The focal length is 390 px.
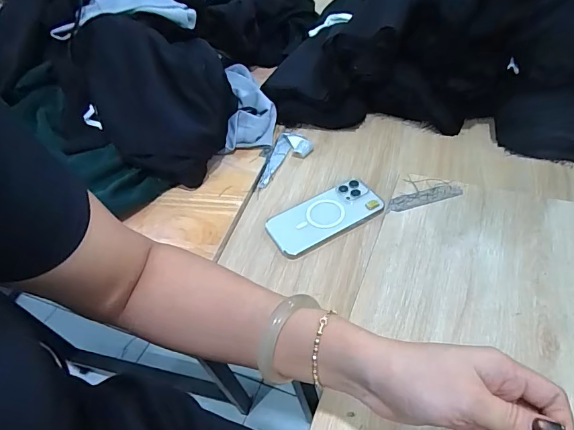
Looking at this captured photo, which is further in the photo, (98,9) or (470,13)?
(98,9)

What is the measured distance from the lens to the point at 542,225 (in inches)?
17.32

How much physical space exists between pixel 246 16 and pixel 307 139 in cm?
32.7

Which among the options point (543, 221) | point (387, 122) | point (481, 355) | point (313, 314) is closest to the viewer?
point (481, 355)

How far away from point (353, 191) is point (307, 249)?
0.401 feet

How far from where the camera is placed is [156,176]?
2.023ft

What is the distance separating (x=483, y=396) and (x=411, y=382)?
0.043 metres

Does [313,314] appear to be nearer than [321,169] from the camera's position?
Yes

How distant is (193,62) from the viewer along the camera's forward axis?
2.057 ft

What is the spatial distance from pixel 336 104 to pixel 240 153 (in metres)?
0.187

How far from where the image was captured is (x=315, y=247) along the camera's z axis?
0.518m

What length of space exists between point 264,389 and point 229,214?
0.748m

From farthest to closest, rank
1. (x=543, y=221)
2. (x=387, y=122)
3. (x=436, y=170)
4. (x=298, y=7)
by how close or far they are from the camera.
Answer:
1. (x=298, y=7)
2. (x=387, y=122)
3. (x=436, y=170)
4. (x=543, y=221)

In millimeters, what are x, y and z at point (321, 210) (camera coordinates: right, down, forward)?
(51, -6, 557)

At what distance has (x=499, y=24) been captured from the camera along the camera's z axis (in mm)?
499

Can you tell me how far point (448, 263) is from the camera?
0.428 meters

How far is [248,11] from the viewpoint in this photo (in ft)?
2.634

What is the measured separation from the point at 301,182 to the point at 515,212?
1.012ft

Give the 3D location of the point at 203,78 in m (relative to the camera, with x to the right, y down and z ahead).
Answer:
(-0.126, -0.210, 0.616)

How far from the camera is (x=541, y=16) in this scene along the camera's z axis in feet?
1.567

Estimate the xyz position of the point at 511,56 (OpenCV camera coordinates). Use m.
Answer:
(0.324, -0.229, 0.534)

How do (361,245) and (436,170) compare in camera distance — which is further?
(436,170)

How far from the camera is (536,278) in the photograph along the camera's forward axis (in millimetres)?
397
